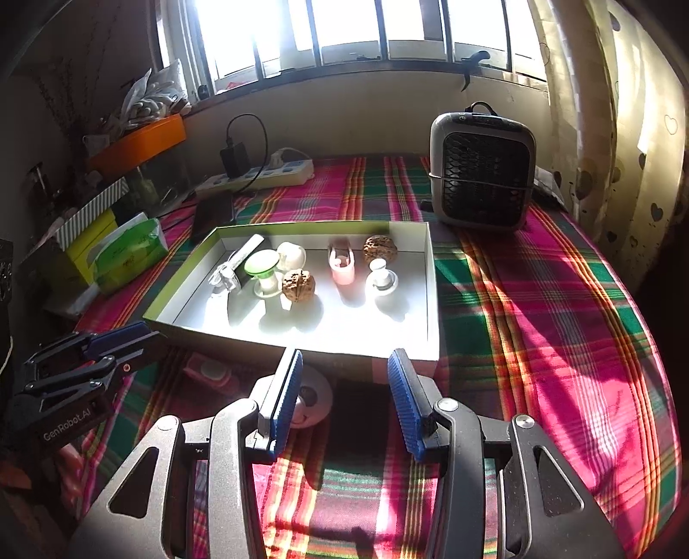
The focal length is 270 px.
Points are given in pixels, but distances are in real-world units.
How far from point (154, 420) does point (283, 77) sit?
0.633m

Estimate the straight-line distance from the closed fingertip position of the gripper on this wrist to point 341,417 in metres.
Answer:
0.053

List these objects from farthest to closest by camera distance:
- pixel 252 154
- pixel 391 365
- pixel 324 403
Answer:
1. pixel 252 154
2. pixel 324 403
3. pixel 391 365

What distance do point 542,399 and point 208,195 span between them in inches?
23.93

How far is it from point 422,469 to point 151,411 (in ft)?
0.695

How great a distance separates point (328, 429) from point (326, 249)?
0.605 feet

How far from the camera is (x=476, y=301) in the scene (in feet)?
0.675

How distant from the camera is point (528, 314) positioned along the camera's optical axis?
187 millimetres

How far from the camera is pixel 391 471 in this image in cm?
12.5

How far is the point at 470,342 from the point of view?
0.180 m

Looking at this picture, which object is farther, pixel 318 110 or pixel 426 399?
pixel 318 110

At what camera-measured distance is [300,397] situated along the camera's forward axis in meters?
0.144

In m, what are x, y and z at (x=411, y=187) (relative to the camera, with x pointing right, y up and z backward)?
(0.107, 0.159, -0.386)

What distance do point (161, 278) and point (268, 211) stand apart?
0.187 m

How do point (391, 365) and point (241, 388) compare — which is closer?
point (391, 365)

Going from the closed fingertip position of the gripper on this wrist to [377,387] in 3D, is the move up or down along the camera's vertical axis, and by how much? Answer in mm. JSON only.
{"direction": "down", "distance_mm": 29}

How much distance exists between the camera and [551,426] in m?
0.118

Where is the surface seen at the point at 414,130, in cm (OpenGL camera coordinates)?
(15.2, 33.9, -48.1)

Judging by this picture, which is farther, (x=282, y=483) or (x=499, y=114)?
(x=499, y=114)

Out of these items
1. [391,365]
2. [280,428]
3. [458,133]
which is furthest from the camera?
[458,133]

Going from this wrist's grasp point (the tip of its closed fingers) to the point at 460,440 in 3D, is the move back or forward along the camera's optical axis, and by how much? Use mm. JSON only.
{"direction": "back", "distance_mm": 67}

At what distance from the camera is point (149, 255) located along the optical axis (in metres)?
0.309

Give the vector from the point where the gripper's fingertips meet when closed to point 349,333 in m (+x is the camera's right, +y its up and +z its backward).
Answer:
(0.004, 0.002, -0.071)

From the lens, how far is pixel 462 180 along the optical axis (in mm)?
240

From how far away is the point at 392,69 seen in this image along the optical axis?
1.303 feet

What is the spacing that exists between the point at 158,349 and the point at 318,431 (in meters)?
0.119

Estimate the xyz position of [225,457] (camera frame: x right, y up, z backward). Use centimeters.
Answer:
(-3.1, -4.5, -5.5)
